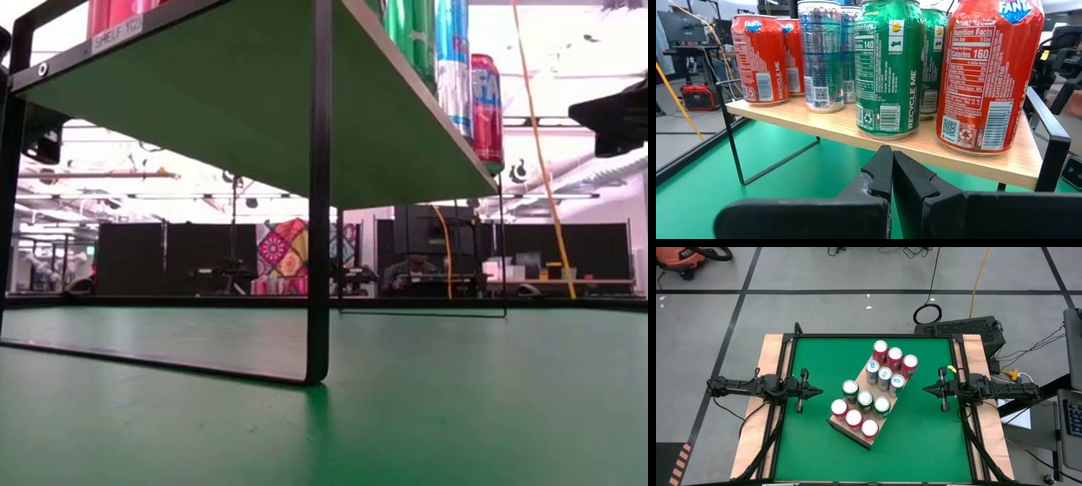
Q: Which has the larger depth value, the red can located at x=989, y=73 or the surface at x=830, y=59?
A: The surface at x=830, y=59.
Q: How far do you reckon the surface at x=797, y=171 is from the red can located at x=989, y=73?
A: 38.9cm.
Q: camera to the surface at x=895, y=97 distance pls
A: 19.2cm.
Q: How long would a straight line from the surface at x=862, y=66 to the surface at x=894, y=100 be?
A: 4.2cm.
